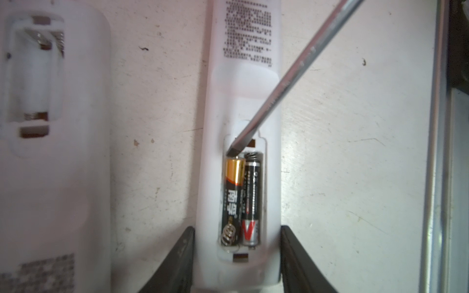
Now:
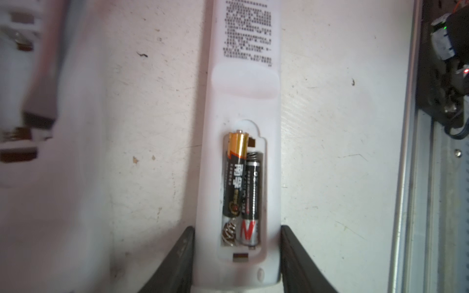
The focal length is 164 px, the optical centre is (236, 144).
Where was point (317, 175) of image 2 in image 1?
[323, 160]
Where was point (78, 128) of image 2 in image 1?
[83, 111]
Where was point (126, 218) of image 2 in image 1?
[127, 196]
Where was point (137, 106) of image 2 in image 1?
[138, 94]
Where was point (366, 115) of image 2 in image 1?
[382, 96]
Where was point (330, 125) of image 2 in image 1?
[337, 108]
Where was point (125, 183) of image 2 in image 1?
[127, 164]
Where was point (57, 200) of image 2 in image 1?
[64, 172]
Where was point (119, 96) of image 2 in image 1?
[123, 86]
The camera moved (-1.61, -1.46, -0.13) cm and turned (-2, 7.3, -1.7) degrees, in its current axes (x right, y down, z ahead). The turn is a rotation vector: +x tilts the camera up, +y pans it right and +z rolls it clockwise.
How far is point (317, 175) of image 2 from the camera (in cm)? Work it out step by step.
Match in image 1: (323, 160)
Lens distortion: small
With the camera's turn undone = (323, 160) rotated by (2, -7.3, 1.7) degrees = (297, 156)
Shift in x = 297 − 317 = -20 px
Pixels from centre = 297 − 236 = 61 px
Depth = (focal length × move right − pixels from centre × move ahead) / shift = (164 × (-1.61) − 61 × (-0.13)) / (-20) = (-264.04 − (-7.93)) / (-20) = -256.11 / (-20) = 12.8 cm
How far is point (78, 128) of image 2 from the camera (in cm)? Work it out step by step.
Match in image 1: (83, 111)
Lens distortion: small
With the camera's turn undone = (83, 111) rotated by (2, -7.3, 1.7) degrees = (38, 94)
Shift in x = 38 − 78 = -40 px
Pixels from centre = 38 − 236 = -198 px
Depth = (focal length × move right − pixels from centre × move ahead) / shift = (164 × (-1.61) − (-198) × (-0.13)) / (-40) = (-264.04 − 25.74) / (-40) = -289.78 / (-40) = 7.2 cm
